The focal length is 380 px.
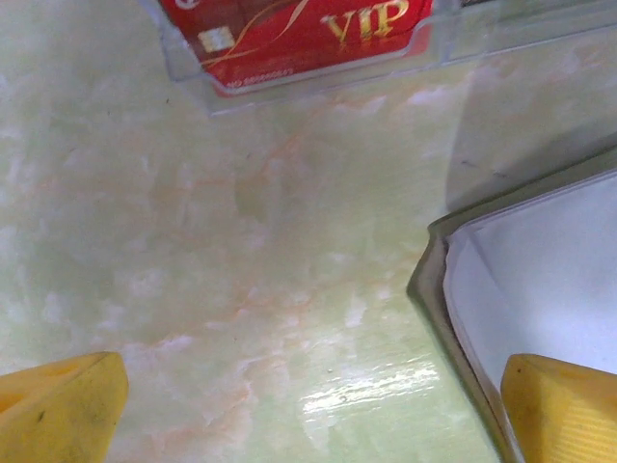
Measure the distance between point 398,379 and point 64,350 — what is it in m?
0.16

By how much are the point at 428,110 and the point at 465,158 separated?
24mm

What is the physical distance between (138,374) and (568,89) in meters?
0.22

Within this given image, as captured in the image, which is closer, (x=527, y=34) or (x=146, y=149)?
(x=527, y=34)

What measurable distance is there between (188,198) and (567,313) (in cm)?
16.1

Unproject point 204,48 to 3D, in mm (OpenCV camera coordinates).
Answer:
(-37, -65, 135)

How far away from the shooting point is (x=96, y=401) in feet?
0.27

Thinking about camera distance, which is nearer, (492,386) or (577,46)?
(492,386)

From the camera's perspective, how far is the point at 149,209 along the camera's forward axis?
6.69 inches

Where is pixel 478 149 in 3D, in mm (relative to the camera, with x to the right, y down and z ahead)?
(68, -33, 150)

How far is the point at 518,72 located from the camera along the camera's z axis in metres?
0.15

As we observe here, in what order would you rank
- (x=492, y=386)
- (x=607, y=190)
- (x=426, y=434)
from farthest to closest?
(x=426, y=434) > (x=607, y=190) > (x=492, y=386)

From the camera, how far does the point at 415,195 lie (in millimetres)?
155

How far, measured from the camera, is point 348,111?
0.16 m

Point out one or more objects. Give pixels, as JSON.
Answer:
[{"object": "clear tray", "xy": [328, 85]}]

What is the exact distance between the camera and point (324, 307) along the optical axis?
16.3cm

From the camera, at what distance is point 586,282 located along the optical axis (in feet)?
0.46

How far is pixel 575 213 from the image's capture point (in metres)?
0.14
